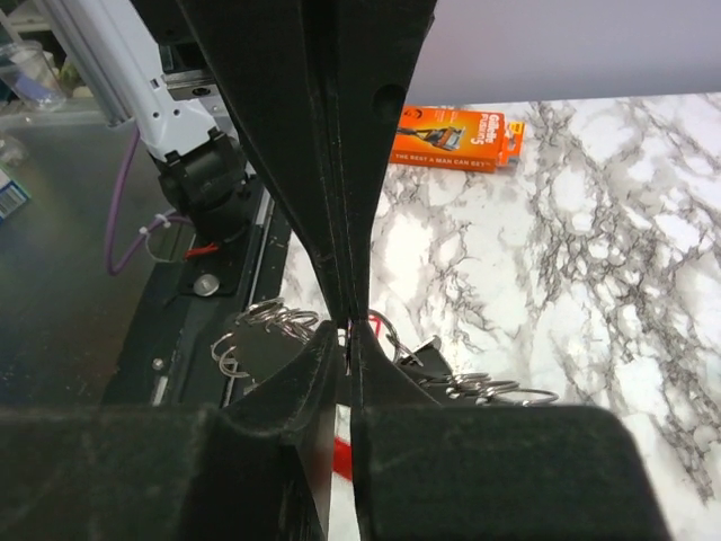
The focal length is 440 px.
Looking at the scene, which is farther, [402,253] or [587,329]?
[402,253]

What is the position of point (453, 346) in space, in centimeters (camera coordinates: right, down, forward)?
(9.0, 7.4, 44.3)

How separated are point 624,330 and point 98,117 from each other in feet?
2.765

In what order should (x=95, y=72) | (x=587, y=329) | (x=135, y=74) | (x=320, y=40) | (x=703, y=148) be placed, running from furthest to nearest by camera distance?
(x=95, y=72) → (x=703, y=148) → (x=587, y=329) → (x=135, y=74) → (x=320, y=40)

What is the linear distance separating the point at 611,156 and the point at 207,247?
536 mm

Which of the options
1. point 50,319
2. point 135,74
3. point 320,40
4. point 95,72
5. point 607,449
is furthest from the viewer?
point 95,72

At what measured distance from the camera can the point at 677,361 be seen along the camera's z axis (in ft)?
1.353

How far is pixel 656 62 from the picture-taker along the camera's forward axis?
65.0 cm

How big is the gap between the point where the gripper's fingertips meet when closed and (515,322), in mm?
345

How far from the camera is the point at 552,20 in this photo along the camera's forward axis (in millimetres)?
609

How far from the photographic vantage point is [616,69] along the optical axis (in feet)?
2.169

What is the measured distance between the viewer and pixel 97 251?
56.5 cm

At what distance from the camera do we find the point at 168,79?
14.1 centimetres

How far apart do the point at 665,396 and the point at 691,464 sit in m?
0.058

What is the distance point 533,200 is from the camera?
551mm

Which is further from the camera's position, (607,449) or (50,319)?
(50,319)

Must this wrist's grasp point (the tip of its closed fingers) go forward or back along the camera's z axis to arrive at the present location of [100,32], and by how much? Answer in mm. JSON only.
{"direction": "forward", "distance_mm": 199}

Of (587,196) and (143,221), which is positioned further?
(143,221)

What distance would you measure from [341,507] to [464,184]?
0.555 m

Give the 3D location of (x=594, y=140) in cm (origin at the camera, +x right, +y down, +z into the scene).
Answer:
(31.9, -18.3, 60.6)

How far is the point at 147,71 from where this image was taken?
0.377 m

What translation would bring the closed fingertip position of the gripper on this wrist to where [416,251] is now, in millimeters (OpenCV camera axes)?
(68, -44, 370)

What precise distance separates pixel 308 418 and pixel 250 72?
6.7cm

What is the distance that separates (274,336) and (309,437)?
0.117m

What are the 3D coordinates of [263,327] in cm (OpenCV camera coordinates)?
(-4.1, 2.2, 17.9)

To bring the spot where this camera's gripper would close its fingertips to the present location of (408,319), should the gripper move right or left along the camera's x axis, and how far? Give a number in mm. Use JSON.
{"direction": "right", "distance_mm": 53}

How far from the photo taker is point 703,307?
0.443 meters
